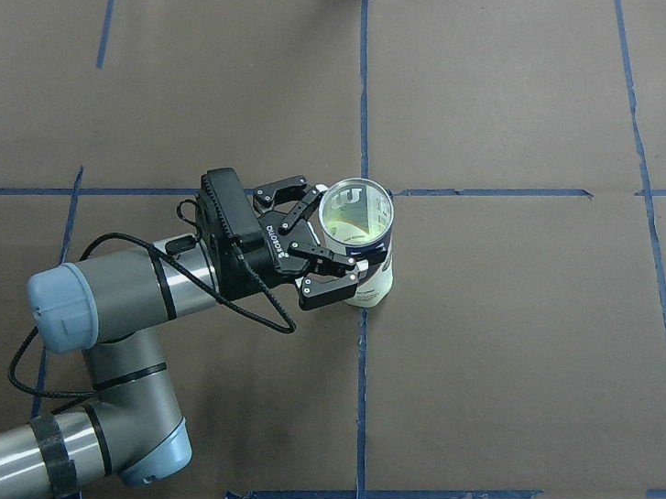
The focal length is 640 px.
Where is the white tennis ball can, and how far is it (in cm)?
(357, 214), 74.0 cm
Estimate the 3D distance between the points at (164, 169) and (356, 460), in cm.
48.2
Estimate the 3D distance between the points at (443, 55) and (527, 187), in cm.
25.2
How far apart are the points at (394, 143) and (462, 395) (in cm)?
37.4
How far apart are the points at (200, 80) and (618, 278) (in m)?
0.670
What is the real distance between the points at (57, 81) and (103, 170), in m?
0.183
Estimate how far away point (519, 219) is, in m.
0.890
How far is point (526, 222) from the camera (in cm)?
88.8
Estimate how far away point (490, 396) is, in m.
0.795
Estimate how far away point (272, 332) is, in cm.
82.3
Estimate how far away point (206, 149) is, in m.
0.922
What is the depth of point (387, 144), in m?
0.927
